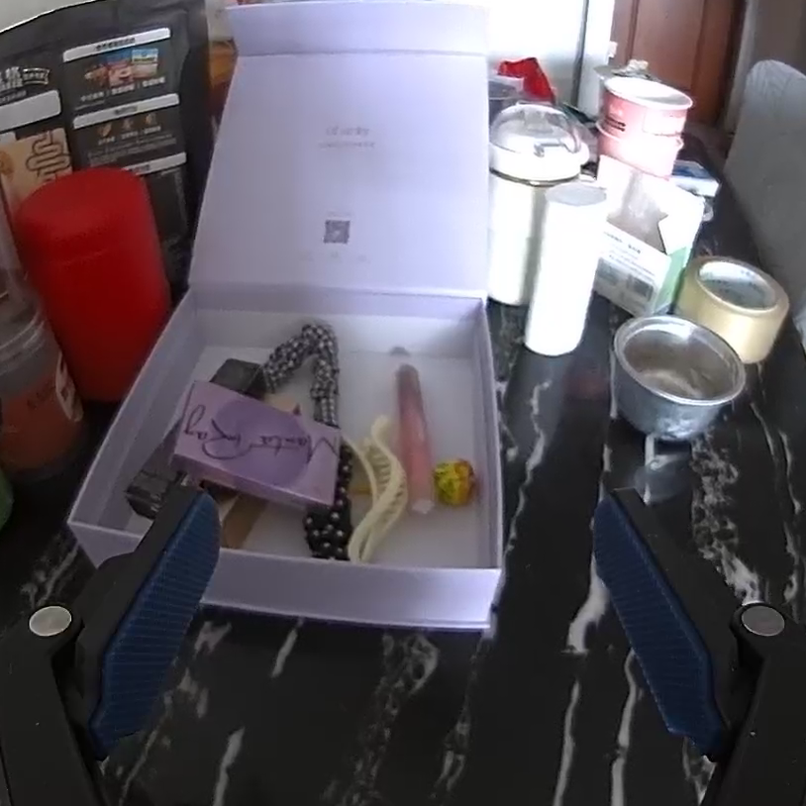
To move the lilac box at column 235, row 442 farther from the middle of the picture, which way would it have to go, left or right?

Left

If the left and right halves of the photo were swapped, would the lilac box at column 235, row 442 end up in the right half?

Yes

